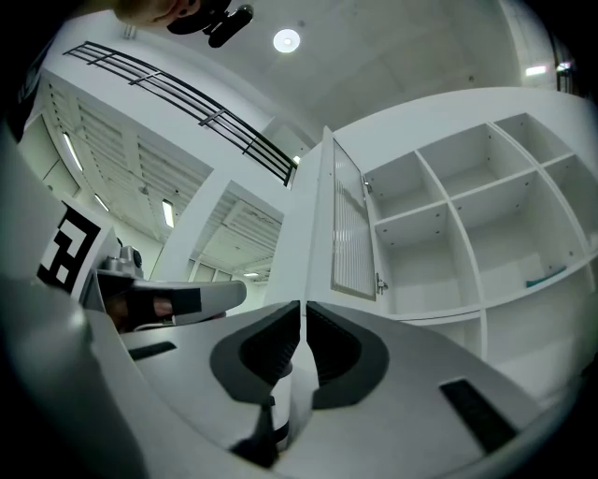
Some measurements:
[request] Tell me how far into the scene the spot at (306,224) sits, measured from the camera. (in m)
[reply] 1.35 m
[request] what depth is the spot at (181,189) at
(in m)
[reply] 1.88 m
[request] Estimate how far from the lens the spot at (258,217) is. (in m)
[reply] 2.31 m
[request] Need the camera-distance difference: the spot at (251,285) minus the spot at (282,155). (in m)
[reply] 3.46 m
[request] What distance is the spot at (348,157) from the camera at? (in m)
[reply] 0.55 m
[request] How far is the spot at (306,224) away from the spot at (181,189)? (in m)
[reply] 2.21 m
[request] The spot at (269,148) — depth? (in m)
[reply] 2.40 m
